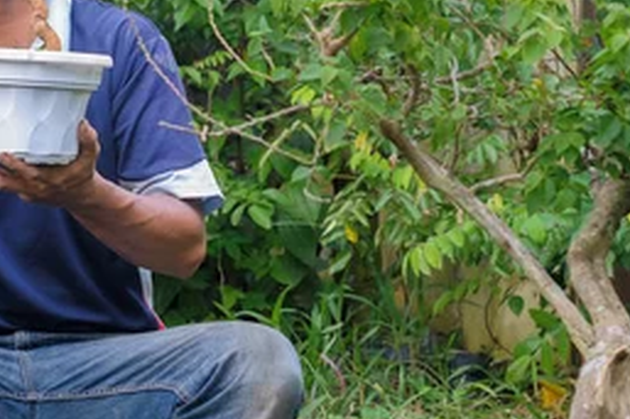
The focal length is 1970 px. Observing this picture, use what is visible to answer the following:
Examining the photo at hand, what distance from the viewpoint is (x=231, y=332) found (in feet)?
11.6

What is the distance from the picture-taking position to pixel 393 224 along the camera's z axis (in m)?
6.10

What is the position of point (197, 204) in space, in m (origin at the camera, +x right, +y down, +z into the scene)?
(-0.22, -0.01, 3.61)

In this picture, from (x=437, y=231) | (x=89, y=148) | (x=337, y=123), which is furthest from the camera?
(x=437, y=231)

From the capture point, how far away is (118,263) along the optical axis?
3.72m

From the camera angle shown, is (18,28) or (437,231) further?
(437,231)

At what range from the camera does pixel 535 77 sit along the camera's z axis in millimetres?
3926

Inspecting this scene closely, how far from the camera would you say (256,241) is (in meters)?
6.54

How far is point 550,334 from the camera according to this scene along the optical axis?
5498 millimetres

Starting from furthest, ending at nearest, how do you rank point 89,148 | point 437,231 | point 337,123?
point 437,231
point 337,123
point 89,148

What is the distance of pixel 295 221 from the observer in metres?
6.34

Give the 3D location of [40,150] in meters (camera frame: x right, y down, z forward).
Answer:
(-0.43, -0.09, 3.10)

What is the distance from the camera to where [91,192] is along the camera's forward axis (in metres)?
3.32

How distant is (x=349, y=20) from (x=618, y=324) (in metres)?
0.76

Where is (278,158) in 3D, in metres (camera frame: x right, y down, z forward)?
(-0.12, -0.16, 6.20)

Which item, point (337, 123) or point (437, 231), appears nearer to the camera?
point (337, 123)

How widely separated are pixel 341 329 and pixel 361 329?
17cm

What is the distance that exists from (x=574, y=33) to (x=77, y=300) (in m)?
1.17

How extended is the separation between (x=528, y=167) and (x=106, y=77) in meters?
0.90

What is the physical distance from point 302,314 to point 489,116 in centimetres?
255

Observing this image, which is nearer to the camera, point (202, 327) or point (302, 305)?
point (202, 327)

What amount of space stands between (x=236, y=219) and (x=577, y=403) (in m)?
3.34

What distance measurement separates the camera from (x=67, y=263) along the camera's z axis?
3657 millimetres
